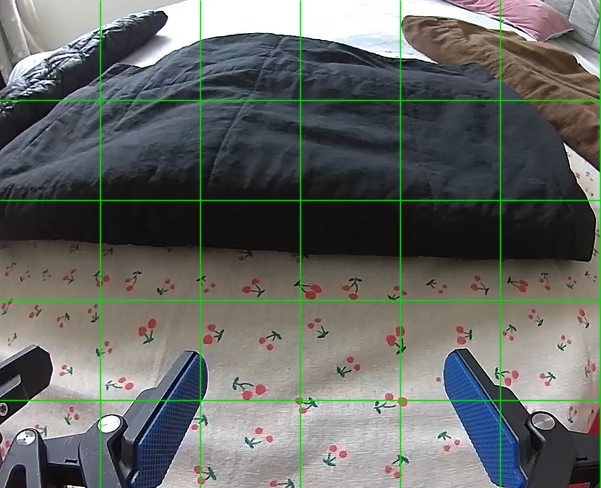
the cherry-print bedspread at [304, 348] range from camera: 7.0 inches
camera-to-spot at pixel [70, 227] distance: 8.1 inches
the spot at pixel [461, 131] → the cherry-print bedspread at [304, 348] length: 8.5 inches
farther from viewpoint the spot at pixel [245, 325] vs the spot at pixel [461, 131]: the spot at pixel [461, 131]
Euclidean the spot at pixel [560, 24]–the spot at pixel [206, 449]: 59.4 inches
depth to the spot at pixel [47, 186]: 7.9 inches
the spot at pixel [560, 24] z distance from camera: 29.7 inches
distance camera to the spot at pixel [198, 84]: 11.2 inches
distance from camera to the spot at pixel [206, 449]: 5.6 inches
